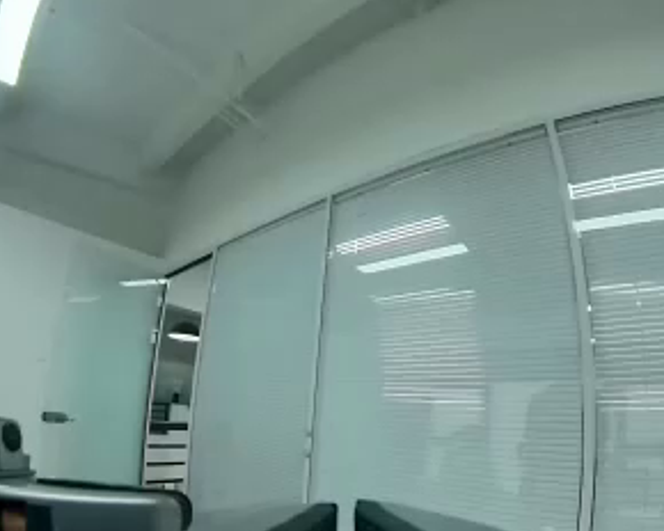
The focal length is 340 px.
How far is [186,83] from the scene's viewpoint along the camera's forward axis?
8.126ft

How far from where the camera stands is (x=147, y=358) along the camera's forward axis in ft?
8.924

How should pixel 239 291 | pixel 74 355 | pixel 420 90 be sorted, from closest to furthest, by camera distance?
pixel 420 90, pixel 239 291, pixel 74 355

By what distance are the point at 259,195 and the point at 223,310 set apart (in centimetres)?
77.3

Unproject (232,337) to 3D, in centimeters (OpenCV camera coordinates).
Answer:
(-58.9, 40.8, 197.0)

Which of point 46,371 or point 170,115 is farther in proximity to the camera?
point 170,115

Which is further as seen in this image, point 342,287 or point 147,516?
point 342,287

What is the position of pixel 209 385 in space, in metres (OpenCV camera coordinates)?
(-0.761, 0.709, 1.973)

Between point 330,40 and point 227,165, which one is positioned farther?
point 227,165

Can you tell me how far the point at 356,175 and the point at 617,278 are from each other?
1.241 meters

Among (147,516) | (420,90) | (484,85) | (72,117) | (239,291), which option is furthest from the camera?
(72,117)

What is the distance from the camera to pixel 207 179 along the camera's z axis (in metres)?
2.993

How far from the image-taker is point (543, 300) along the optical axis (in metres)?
1.005

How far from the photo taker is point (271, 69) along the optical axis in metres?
2.486

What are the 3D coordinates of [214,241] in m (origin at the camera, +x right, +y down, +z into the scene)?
(-0.850, -0.189, 2.497)

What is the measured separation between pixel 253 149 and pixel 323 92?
0.684 metres

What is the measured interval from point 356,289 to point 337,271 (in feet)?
0.512

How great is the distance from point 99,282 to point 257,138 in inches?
67.41

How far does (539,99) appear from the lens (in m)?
1.242

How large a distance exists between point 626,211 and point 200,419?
2.329 metres

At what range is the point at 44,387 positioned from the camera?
212.4 centimetres

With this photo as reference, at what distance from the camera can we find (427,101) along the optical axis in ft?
5.338

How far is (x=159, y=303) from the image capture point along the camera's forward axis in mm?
2917
